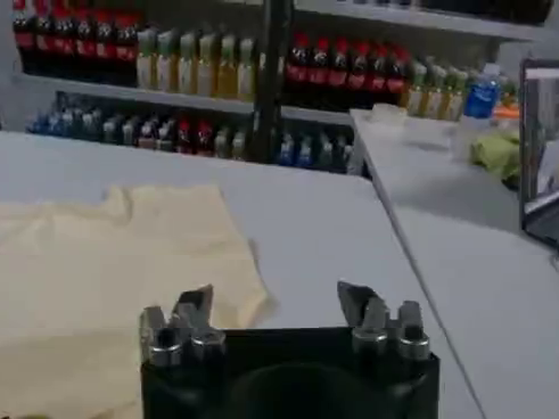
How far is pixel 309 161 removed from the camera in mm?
1472

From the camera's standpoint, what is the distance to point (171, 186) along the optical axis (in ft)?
1.89

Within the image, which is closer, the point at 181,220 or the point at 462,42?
the point at 181,220

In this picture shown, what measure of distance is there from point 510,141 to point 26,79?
154.4 centimetres

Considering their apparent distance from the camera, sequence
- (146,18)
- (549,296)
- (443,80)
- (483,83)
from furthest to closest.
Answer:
(146,18)
(443,80)
(483,83)
(549,296)

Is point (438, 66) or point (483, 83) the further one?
point (438, 66)

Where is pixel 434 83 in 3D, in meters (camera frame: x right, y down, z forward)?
(0.555, -0.450, 1.372)

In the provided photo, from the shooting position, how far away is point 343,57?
1.34m

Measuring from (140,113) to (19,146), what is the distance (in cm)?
104.1

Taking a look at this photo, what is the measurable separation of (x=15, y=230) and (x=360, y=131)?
0.82m

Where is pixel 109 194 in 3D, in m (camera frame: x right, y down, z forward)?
(-0.236, -0.021, 0.517)

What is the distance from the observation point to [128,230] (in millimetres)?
453

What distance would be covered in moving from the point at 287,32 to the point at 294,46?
11.5 cm

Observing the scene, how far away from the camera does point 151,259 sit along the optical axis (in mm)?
412

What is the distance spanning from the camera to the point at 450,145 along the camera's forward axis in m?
1.01

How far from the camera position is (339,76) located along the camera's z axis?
1.36m

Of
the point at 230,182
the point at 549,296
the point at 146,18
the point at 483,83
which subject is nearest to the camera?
the point at 549,296

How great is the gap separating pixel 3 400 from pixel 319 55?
1.33 meters

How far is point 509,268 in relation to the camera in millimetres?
499

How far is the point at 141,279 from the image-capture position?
0.38m

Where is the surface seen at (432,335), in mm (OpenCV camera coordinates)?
(149, 123, 369)

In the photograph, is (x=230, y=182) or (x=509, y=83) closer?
(x=230, y=182)

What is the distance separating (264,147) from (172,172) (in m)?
0.78
